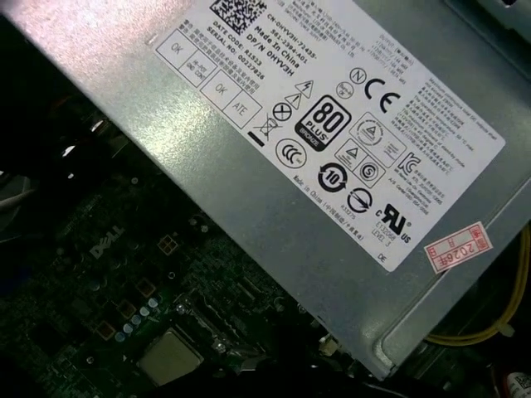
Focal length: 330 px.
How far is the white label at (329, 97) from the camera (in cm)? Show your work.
True size ≈ 4.3 cm
Endpoints: (271, 161), (388, 34)
Size in pixels = √((388 − 271)² + (161 − 34)²) = 173 px
Depth = focal length × true size ÷ size in pixels = 330 × 4.3 ÷ 173 = 8.2 cm
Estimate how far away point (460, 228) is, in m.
0.078
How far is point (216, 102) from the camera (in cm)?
7.8
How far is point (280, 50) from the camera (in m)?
0.079
